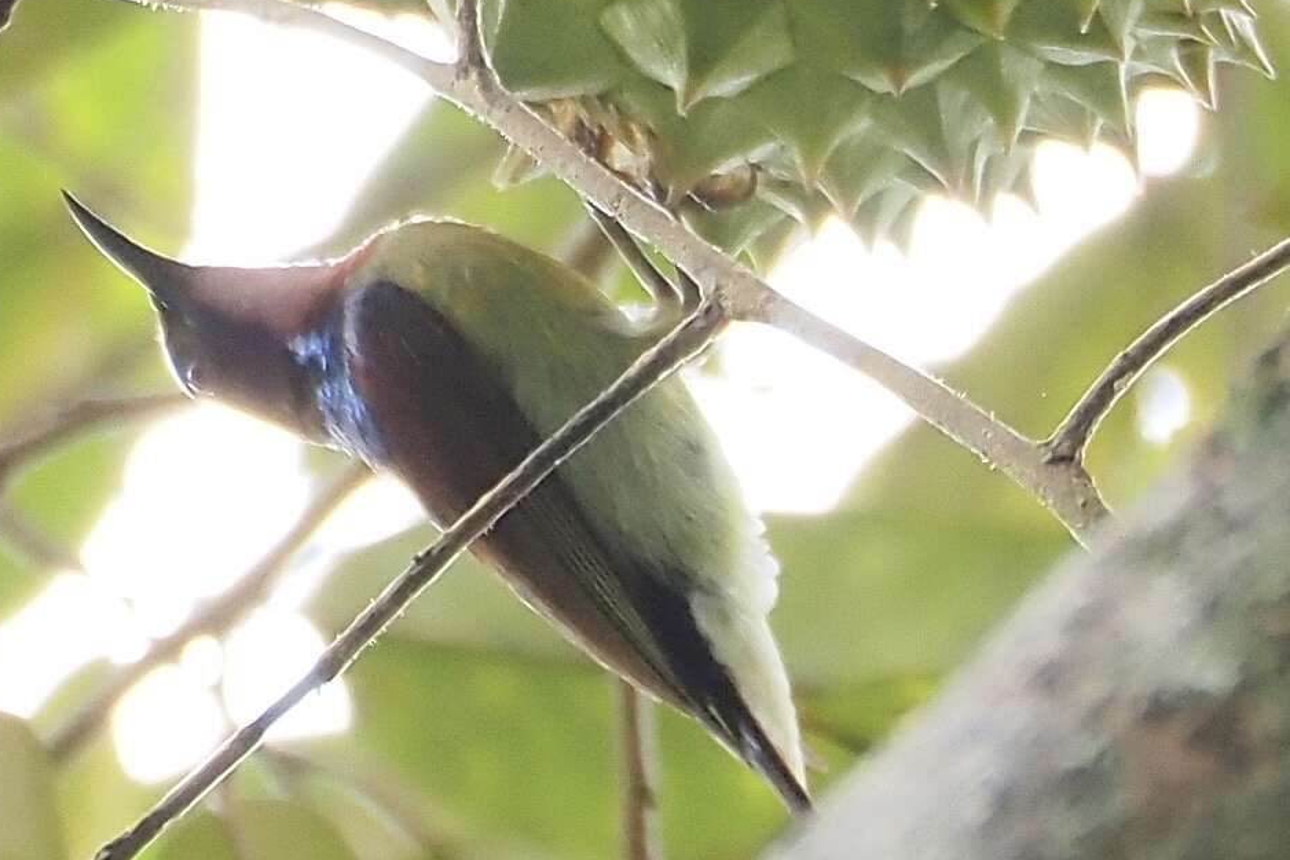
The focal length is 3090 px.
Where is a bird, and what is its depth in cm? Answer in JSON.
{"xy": [476, 410], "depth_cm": 33.9}
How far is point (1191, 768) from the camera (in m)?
0.16
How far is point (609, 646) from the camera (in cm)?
33.1
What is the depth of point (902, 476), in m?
0.36
